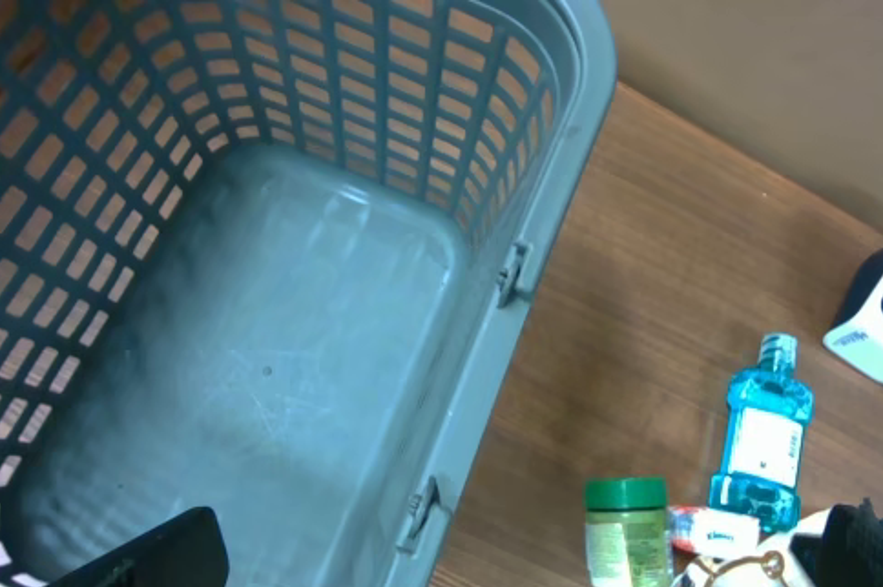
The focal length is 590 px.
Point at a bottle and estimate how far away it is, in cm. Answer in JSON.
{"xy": [768, 398], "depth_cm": 52.4}
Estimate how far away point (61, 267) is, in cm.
36.7
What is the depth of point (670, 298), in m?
0.569
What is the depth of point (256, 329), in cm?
45.8
